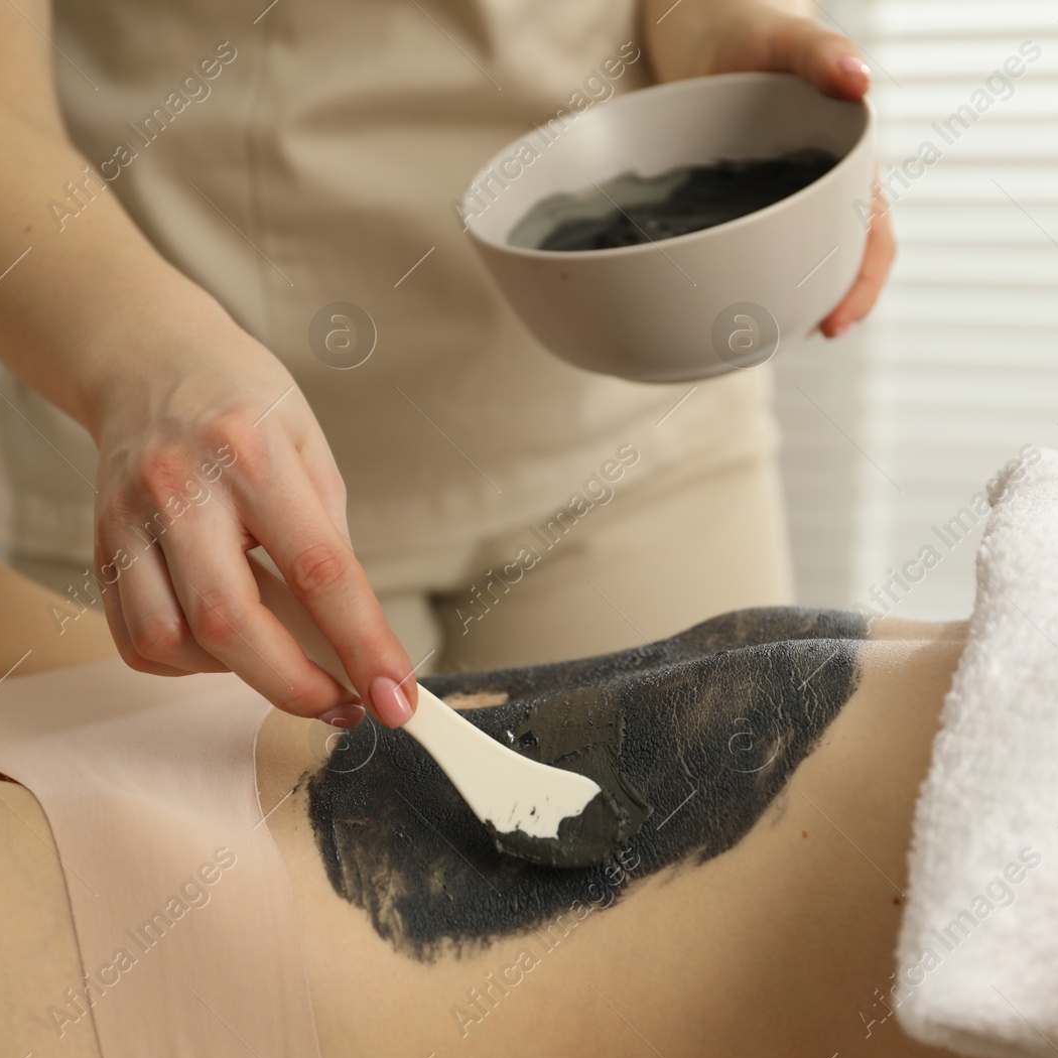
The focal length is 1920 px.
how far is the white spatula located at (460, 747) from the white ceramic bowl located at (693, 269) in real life Roughly 8.3 in.
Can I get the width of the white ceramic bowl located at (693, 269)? Roughly 6.2 in.
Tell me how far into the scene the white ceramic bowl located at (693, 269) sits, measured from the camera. Roughly 29.0 in.
